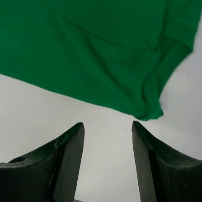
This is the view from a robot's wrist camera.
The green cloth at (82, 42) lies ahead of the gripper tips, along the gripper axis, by 12.1 cm.
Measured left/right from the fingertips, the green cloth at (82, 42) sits 3.4 cm left.
